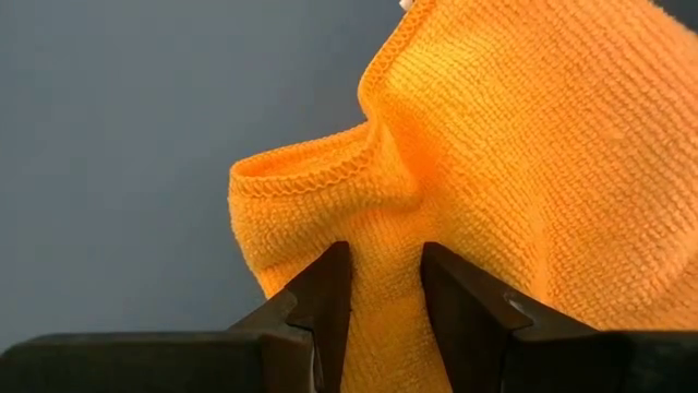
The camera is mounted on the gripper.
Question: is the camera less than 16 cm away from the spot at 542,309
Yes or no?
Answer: yes

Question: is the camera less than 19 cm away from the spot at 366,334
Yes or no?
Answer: yes

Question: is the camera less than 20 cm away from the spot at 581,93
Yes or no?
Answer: yes

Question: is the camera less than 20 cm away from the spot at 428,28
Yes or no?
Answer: yes

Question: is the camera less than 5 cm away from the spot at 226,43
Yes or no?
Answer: no

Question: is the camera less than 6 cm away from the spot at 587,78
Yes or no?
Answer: no

